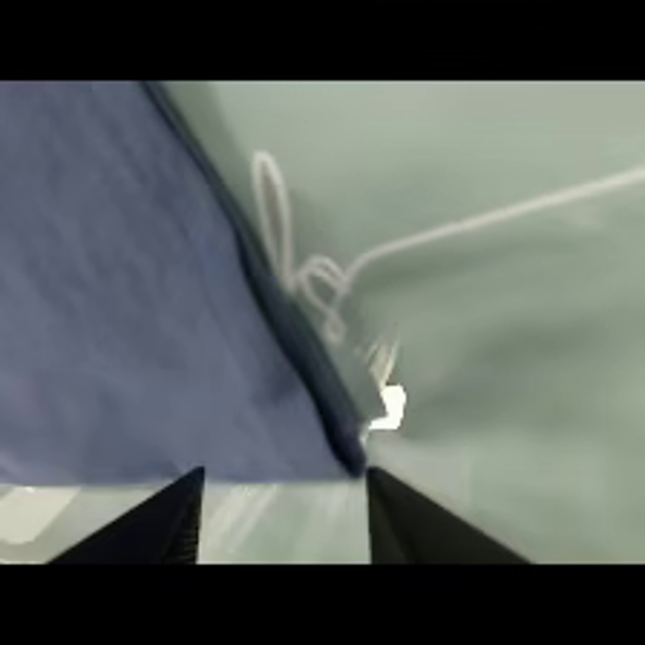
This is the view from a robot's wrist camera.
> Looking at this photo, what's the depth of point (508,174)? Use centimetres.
12.6 centimetres.
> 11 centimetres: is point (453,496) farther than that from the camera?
Yes.
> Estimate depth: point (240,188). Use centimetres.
15.8 centimetres.
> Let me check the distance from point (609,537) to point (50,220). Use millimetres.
176 millimetres.
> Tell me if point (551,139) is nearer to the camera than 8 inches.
Yes.
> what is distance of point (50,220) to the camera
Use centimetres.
19.5 centimetres.
